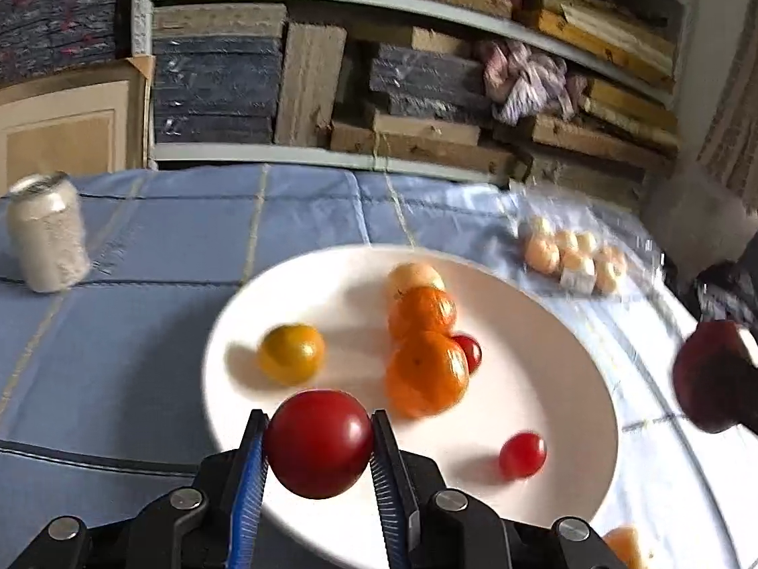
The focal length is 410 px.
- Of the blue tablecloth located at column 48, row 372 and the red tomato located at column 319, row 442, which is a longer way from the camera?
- The blue tablecloth
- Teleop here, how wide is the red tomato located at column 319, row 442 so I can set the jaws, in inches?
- 1.2 inches
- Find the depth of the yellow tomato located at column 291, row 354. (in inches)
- 8.8 inches
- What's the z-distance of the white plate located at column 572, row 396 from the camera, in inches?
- 9.4 inches
